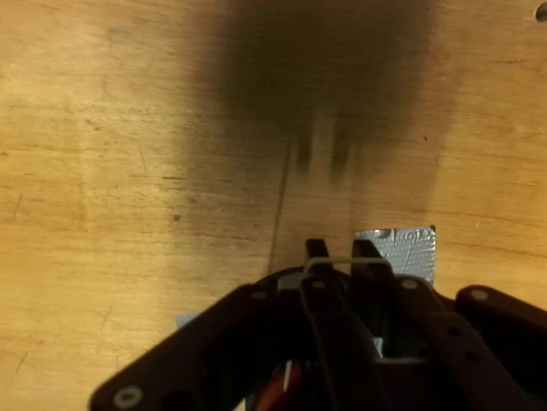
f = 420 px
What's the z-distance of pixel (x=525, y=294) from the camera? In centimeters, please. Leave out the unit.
27.2

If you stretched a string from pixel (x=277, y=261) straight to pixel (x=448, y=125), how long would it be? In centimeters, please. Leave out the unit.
12.4

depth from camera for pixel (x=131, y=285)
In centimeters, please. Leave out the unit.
25.6

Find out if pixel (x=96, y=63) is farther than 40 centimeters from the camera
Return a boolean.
false

